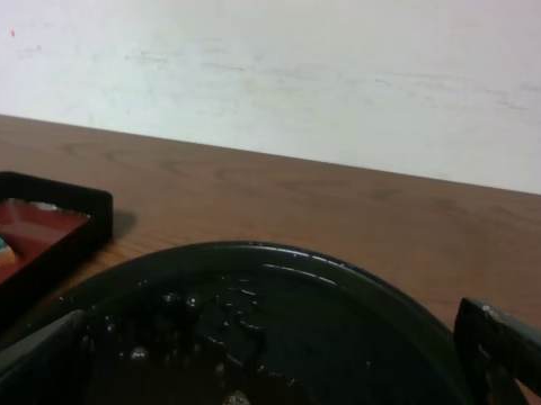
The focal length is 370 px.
(1) What's the depth of the spot at [220, 357] in this frame? Answer in cm.
Solution: 27.4 cm
(2) What's the camera depth reading for the spot at [198, 187]? Answer in cm.
Solution: 52.4 cm
(3) Please estimate how far the spot at [254, 72] lies from the spot at [178, 186]. Answer in cm.
Solution: 21.8 cm
(4) Find the real distance, not the image one, between the spot at [198, 187] and the spot at [464, 88]. Answer in cm.
Solution: 40.9 cm
(5) How far does the camera sit from the spot at [464, 88]? Answer in cm.
Solution: 52.8 cm
(6) Camera-to-spot at [356, 151] range? Answer in cm.
Solution: 60.6 cm
(7) distance from the spot at [356, 151] to the spot at [379, 204]? Answer in cm.
Solution: 12.7 cm
(8) How far away does the spot at [379, 204] sit from the point where this was shot? Answer in cm.
Solution: 51.3 cm
